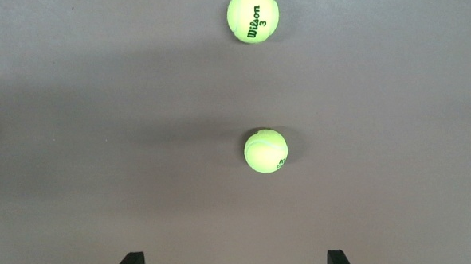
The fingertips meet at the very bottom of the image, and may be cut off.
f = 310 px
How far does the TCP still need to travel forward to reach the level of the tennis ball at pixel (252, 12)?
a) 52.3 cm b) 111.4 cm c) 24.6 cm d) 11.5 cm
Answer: c)
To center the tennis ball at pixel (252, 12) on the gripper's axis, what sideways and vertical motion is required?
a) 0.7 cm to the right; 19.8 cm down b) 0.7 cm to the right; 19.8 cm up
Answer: b)
